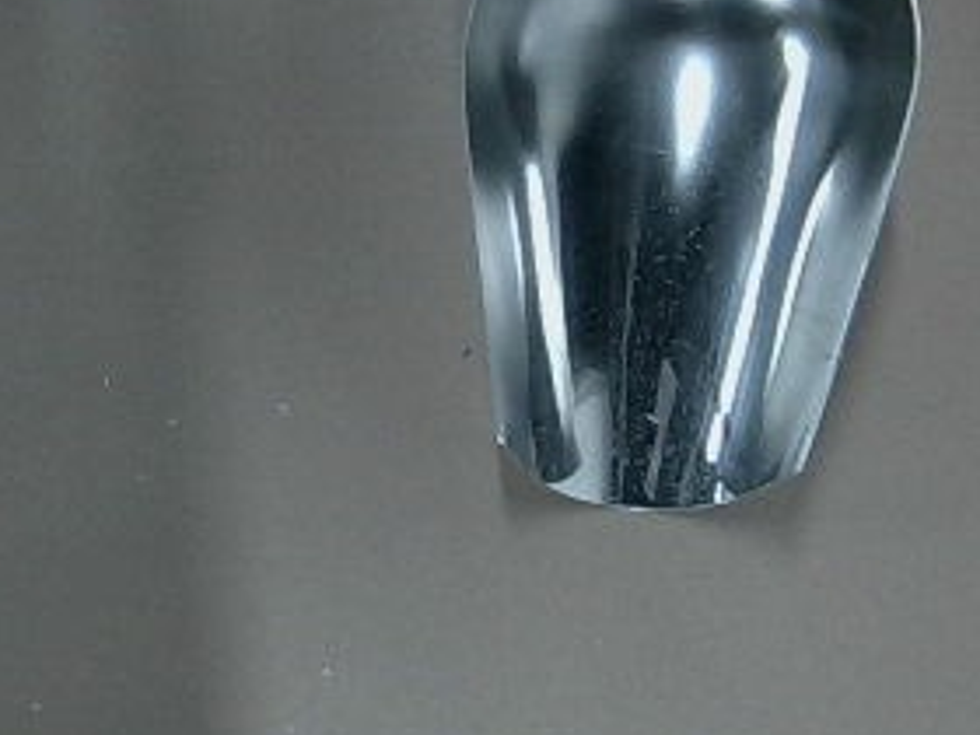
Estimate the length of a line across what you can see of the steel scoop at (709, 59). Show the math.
Actual size ~ 9.5 cm
Opposite edges: (463, 59), (918, 59)
Size in the image = 918 - 463 = 455 px
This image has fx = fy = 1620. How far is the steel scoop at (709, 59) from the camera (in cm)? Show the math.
Distance from the camera = focal length * actual size / size in the image = 1620 * 9.5 / 455 = 33.8 cm
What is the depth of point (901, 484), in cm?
37.5
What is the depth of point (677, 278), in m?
0.353
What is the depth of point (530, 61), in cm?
35.0
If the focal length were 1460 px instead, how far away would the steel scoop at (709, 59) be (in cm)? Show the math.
Distance from the camera = focal length * actual size / size in the image = 1460 * 9.5 / 455 = 30.5 cm
